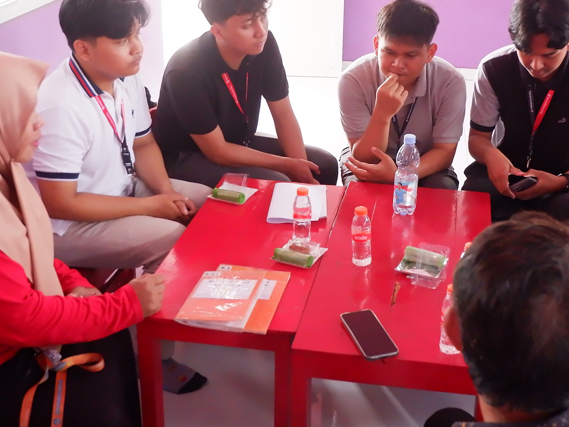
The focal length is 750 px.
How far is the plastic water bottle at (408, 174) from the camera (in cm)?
213.2
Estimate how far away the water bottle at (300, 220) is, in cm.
210.3
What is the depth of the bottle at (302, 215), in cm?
210.3
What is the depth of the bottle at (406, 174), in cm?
213.2
